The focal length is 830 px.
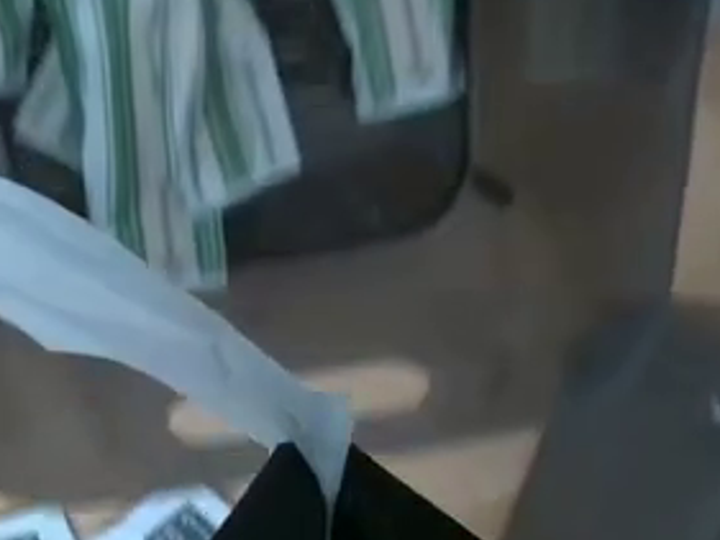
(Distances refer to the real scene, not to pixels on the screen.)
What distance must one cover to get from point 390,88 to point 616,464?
130mm

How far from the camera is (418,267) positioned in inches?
9.56

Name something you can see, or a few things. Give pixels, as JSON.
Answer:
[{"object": "pale strip packet", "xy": [88, 321]}]

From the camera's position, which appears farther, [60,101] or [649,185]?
[649,185]

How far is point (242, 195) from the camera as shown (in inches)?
8.56

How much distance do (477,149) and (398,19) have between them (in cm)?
4.3

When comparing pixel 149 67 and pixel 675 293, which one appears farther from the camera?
pixel 675 293

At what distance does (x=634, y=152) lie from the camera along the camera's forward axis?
0.804ft

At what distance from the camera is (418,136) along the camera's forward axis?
227mm

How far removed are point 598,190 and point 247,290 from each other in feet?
0.337

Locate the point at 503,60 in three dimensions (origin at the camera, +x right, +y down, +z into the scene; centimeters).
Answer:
(3.5, -5.3, 22.4)

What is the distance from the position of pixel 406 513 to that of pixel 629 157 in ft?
0.604

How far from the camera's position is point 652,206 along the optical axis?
0.832 ft

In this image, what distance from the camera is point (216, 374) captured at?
0.336ft

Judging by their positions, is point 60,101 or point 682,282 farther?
point 682,282

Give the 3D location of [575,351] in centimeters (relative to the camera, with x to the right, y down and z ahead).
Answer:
(6.5, 2.6, 26.9)

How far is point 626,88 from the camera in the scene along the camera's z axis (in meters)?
0.236

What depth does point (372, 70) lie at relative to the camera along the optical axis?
210 mm
